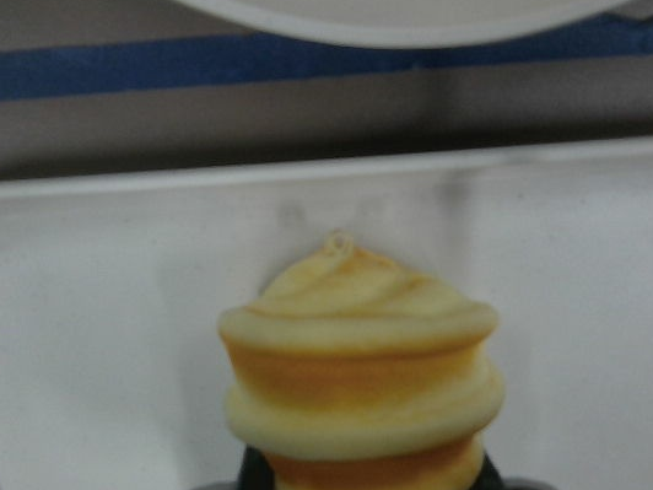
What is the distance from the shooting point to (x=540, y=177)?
13.2 centimetres

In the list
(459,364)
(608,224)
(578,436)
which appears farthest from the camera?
(578,436)

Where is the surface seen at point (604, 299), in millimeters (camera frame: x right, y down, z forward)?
(70, 14, 145)

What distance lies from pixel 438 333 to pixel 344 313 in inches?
0.75

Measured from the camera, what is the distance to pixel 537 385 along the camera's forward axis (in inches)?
6.01

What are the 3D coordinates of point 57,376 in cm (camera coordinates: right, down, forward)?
(-6.8, 3.3, 14.2)

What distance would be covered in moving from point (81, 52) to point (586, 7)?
9.7cm

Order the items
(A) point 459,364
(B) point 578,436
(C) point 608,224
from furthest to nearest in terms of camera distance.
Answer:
(B) point 578,436 > (C) point 608,224 > (A) point 459,364

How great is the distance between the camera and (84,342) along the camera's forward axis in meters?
0.14

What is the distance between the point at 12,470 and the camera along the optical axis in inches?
5.95

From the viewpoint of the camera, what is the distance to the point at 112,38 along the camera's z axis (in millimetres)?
118

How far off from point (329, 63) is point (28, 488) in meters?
0.14

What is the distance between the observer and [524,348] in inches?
5.84

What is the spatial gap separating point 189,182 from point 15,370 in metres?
0.07

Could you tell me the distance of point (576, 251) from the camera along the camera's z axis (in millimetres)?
140

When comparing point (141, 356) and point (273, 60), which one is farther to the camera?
point (141, 356)

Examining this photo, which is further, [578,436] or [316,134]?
[578,436]

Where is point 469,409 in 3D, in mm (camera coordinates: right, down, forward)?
(28, 33, 114)

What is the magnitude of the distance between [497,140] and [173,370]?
0.316 ft

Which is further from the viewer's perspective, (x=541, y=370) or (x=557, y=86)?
(x=541, y=370)

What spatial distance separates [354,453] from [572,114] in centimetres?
8.8

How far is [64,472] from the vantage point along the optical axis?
0.500ft

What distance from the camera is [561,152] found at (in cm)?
12.4
